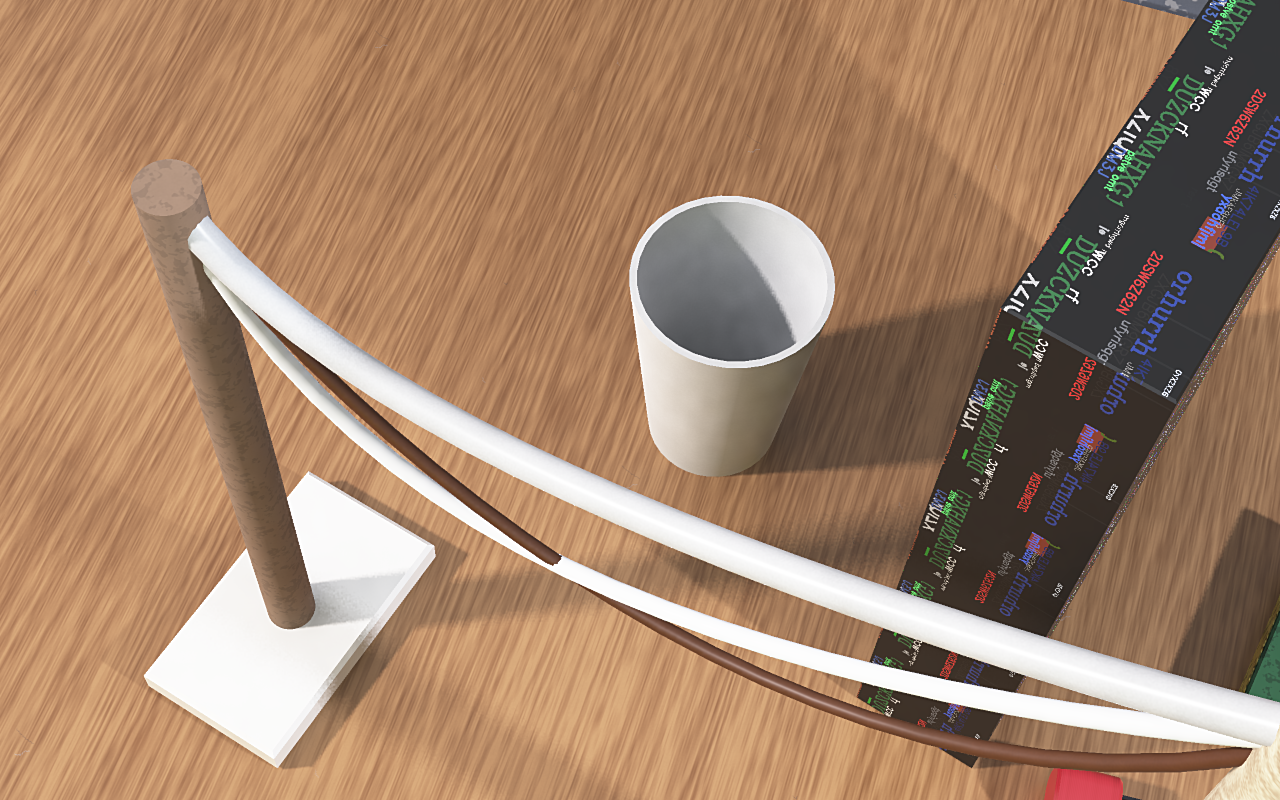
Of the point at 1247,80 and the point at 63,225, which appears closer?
the point at 1247,80

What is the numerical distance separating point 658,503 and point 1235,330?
18.15 inches

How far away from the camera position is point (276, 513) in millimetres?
704

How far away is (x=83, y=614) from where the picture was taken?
0.806 metres

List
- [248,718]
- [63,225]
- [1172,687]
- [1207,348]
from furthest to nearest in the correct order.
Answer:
[63,225] > [248,718] > [1207,348] > [1172,687]

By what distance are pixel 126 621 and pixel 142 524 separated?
45 mm

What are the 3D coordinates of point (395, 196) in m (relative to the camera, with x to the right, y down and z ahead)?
(-0.116, -0.097, 0.917)

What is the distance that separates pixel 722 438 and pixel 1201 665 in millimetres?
224

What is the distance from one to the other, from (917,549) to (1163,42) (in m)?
0.424

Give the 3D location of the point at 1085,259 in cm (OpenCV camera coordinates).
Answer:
(12.6, -4.0, 54.7)

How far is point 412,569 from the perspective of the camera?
806 mm

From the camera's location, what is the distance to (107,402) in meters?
0.856

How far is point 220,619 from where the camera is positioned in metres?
0.791

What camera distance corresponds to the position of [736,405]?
77.7 centimetres

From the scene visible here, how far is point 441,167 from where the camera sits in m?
0.927

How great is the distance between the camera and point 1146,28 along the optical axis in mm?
987

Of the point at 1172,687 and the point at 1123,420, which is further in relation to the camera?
the point at 1123,420

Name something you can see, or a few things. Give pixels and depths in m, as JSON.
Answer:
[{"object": "box", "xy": [1099, 355], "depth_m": 0.531}]
